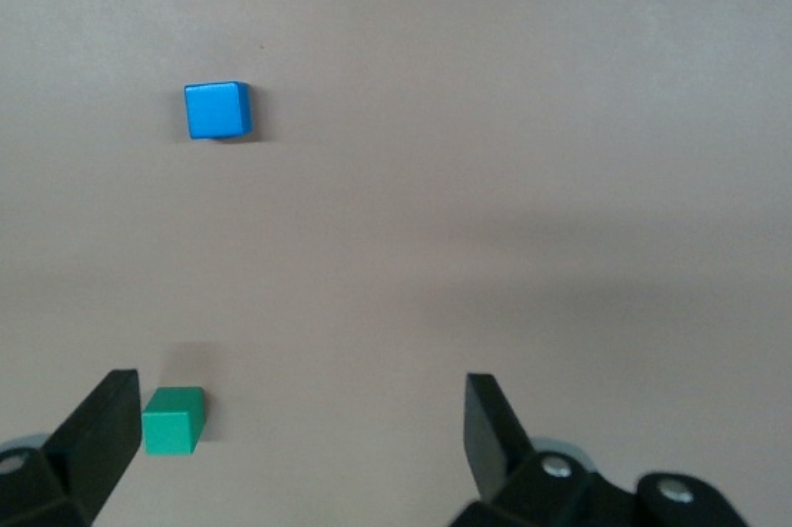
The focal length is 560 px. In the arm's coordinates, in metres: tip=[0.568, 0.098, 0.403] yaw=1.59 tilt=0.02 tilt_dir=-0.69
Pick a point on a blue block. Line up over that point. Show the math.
Blue block: pixel (218, 109)
Where the gripper would land: (336, 192)
Gap right in the image ≈ -0.106 m
Gap up in the image ≈ 0.085 m
Image right, in the arm's axes = (cos(yaw), sin(yaw)) = (cos(1.59), sin(1.59)) = (-0.019, 1.000)
Image up, in the arm's axes = (-sin(yaw), cos(yaw)) = (-1.000, -0.019)
Move = gap right × image right + gap up × image up = -0.106 × (-0.019, 1.000) + 0.085 × (-1.000, -0.019) = (-0.083, -0.108) m
Goal = tip + move = (0.568, 0.098) + (-0.083, -0.108) = (0.485, -0.010) m
Distance to move = √((-0.083)² + (-0.108)²) = 0.136 m
Lined up before moving (within 0.02 m)? 0.136 ≥ 0.02, so no
